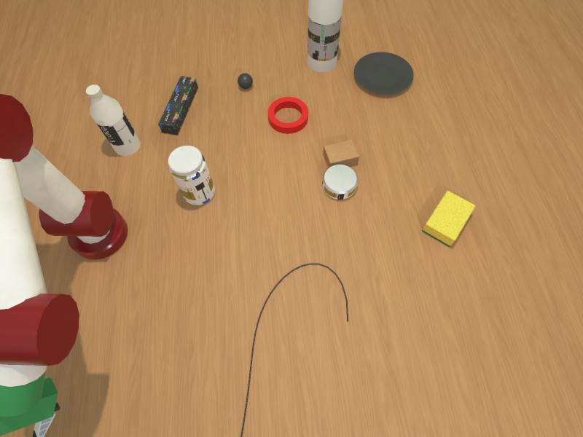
Input: I want to know how far the plate at column 383, row 73 is from the camera.
Output: 113.5 cm
Input: I want to know how far the sponge at column 448, row 218 is from the camera.
Output: 87.6 cm
Input: I want to know how far the bottle at column 113, row 122 is from the camera.
Output: 91.4 cm
Input: I want to know how far the spot at column 317, row 24 is from the camera.
Output: 101.5 cm
Input: I want to know how far the spot at column 34, row 125 is from the camera.
Output: 107.2 cm
